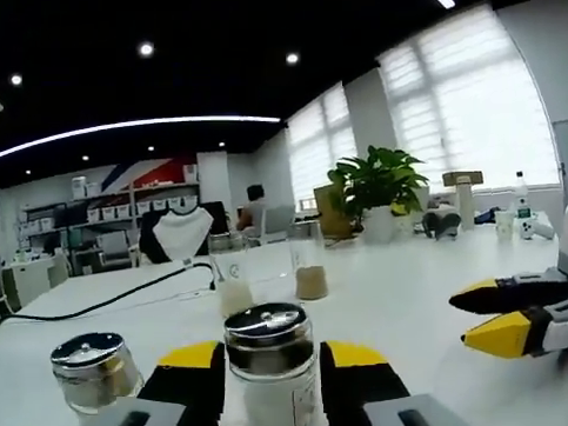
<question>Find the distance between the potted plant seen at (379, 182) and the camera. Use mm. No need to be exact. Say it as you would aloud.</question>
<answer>eight hundred forty-two millimetres</answer>
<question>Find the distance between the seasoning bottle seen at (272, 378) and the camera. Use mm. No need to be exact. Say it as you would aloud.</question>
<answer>ninety-four millimetres</answer>
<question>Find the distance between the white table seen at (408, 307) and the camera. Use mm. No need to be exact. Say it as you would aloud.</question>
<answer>two hundred eighty-two millimetres</answer>
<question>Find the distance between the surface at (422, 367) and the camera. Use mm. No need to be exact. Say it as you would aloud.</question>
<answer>one hundred fifty-four millimetres</answer>
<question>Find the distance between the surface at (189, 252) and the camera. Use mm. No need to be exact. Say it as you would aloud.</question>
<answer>one thousand ninety-six millimetres</answer>
